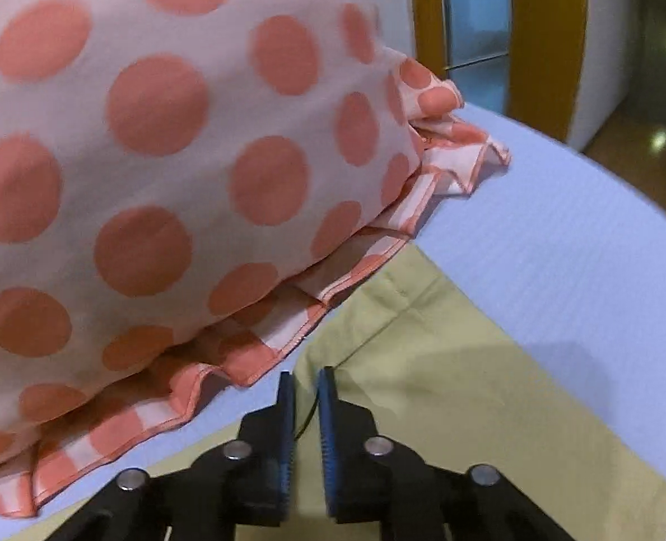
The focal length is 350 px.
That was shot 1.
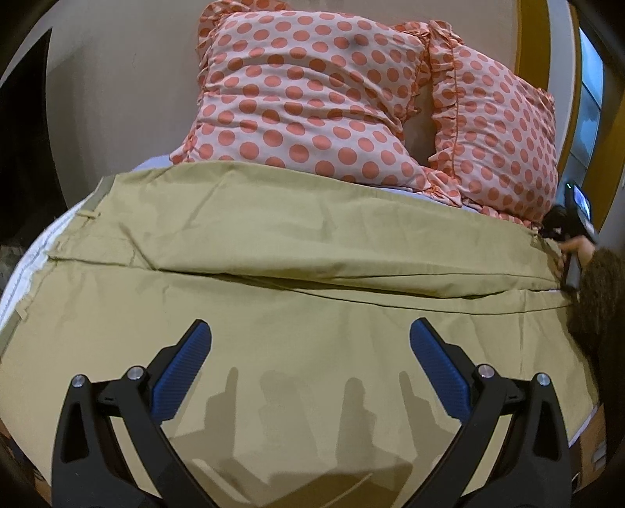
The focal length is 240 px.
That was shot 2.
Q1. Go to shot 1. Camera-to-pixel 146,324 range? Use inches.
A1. 3.9

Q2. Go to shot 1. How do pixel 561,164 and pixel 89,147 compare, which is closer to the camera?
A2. pixel 89,147

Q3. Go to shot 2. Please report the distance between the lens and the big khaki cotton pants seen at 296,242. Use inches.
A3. 8.0

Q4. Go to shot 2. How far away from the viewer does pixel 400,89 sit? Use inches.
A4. 14.1

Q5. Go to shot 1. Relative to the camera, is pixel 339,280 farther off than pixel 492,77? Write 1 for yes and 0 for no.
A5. 0

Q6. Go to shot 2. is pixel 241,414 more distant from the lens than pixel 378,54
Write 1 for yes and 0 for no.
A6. 0

